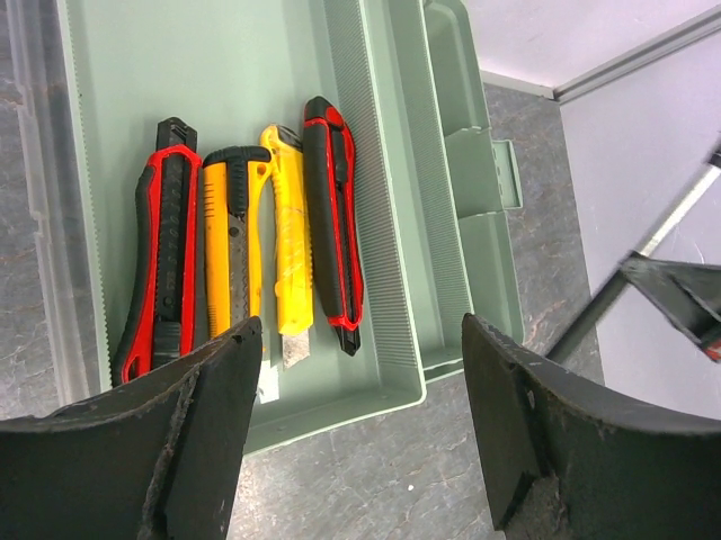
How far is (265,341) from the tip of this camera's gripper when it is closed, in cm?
12.4

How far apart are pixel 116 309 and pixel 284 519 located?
1.073 feet

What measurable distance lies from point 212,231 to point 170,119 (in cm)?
6.2

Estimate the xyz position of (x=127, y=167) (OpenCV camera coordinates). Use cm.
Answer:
(-12.5, -5.5, 22.9)

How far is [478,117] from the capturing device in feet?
1.732

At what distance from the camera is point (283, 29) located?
29.1 cm

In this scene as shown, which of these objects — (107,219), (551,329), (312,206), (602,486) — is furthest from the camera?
(551,329)

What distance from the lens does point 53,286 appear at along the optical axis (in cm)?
35.8

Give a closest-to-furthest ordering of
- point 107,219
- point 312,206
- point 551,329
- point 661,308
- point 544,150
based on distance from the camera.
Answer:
1. point 107,219
2. point 312,206
3. point 661,308
4. point 551,329
5. point 544,150

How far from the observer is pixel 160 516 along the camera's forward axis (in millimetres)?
76

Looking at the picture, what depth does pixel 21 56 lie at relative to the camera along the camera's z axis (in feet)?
1.210

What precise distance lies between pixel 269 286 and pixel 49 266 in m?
0.227

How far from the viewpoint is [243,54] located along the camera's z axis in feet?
0.894

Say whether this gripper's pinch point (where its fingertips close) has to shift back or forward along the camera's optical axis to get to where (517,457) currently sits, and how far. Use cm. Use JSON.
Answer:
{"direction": "back", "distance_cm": 5.4}

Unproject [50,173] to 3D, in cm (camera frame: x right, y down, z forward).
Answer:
(-26.6, -8.2, 36.6)

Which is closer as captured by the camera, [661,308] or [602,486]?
[602,486]

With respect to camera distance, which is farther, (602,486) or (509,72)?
(509,72)

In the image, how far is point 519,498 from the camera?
9.4 centimetres

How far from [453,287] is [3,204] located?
1.247 feet

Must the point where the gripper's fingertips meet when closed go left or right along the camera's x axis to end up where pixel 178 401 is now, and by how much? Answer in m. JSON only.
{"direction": "left", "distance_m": 0.034}

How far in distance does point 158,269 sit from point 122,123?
8.1cm

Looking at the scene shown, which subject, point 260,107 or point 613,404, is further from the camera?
point 260,107

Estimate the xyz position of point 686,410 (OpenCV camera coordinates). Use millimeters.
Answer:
(532, 231, 727)

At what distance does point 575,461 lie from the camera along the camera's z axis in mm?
69

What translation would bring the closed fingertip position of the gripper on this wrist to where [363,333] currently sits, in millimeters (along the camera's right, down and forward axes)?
(-1, 22, 150)

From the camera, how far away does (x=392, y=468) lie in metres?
0.524

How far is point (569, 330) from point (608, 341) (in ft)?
1.723
